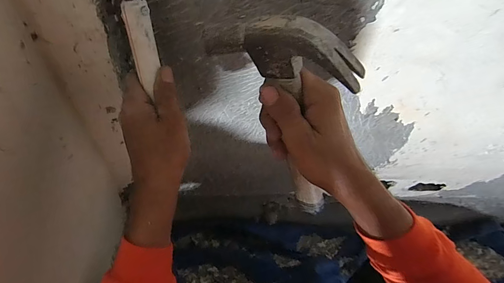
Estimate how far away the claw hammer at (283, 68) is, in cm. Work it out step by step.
Edges: (209, 30), (320, 209)
Actual span across the view ≈ 21.2 cm
Apparent span = √((320 − 209)² + (209 − 30)²) = 211 px
Focal length ≈ 310 px
Distance = focal length × actual span / apparent span = 310 × 21.2 / 211 = 31.1 cm
